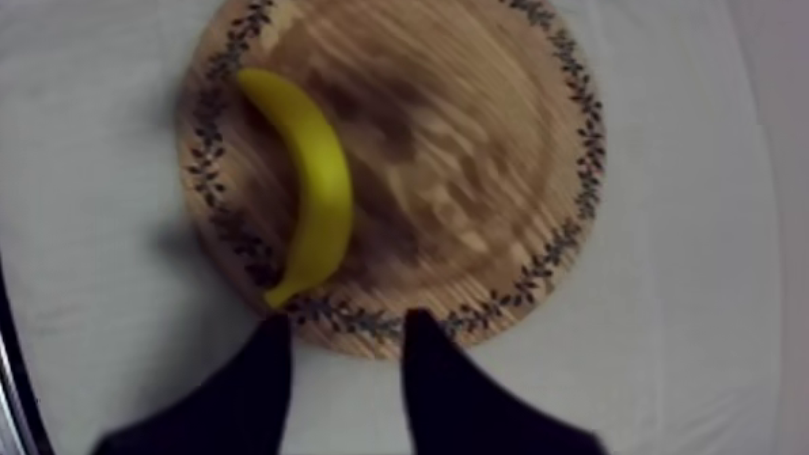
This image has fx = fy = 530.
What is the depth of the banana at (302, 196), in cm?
31.7
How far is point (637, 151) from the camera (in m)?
0.385
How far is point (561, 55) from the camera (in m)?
0.364
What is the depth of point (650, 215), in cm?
38.7
